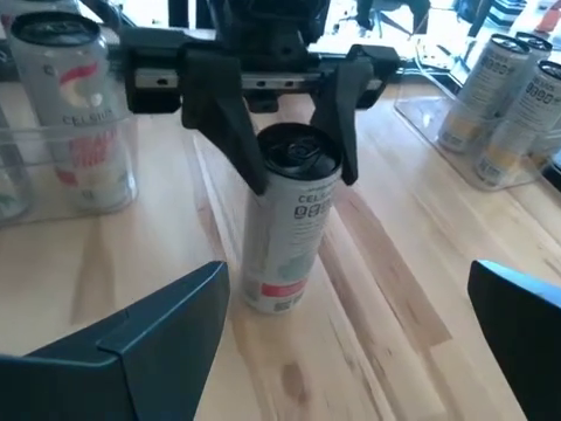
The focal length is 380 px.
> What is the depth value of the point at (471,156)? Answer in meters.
0.515 m
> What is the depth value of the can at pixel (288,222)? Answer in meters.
0.237 m
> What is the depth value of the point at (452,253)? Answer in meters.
0.403 m
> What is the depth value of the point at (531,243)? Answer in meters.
0.431 m
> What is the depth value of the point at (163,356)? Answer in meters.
0.073 m
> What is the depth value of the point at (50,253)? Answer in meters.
0.335 m
